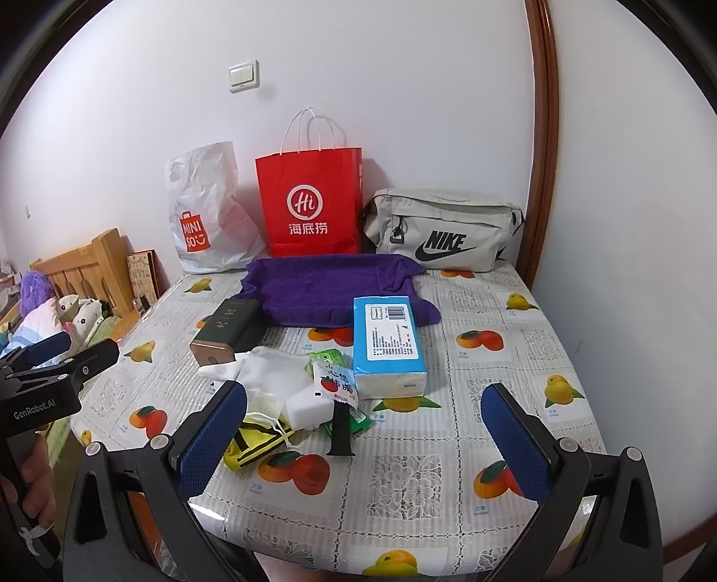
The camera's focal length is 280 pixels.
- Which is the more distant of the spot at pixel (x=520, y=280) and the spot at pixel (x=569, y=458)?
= spot at pixel (x=520, y=280)
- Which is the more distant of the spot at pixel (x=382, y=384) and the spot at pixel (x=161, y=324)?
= spot at pixel (x=161, y=324)
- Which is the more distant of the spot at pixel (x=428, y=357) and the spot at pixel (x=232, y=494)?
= spot at pixel (x=428, y=357)
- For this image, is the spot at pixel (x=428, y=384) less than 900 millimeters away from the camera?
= Yes
